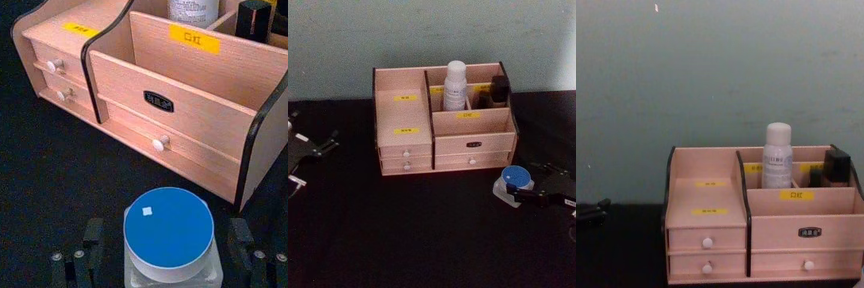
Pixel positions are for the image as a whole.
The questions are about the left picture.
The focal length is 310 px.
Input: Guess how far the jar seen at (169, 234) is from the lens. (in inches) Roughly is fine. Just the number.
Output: 7
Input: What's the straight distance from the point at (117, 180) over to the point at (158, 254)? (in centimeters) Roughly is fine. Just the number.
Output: 12
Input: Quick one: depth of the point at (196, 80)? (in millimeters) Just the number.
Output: 288
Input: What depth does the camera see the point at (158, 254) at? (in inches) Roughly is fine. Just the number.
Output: 7
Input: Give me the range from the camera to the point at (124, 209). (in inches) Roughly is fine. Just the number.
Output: 11
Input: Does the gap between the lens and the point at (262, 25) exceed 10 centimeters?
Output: Yes
